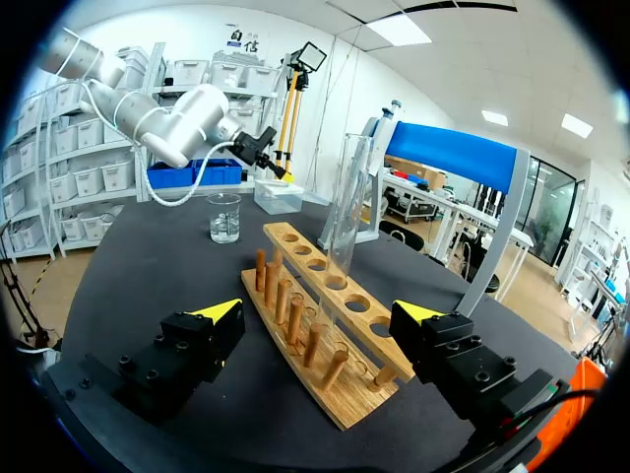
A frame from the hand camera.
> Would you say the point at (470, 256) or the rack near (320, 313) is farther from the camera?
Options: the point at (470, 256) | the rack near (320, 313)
the point at (470, 256)
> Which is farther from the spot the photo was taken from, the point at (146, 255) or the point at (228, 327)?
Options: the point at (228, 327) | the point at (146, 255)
the point at (146, 255)
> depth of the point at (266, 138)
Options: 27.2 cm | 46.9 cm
46.9 cm
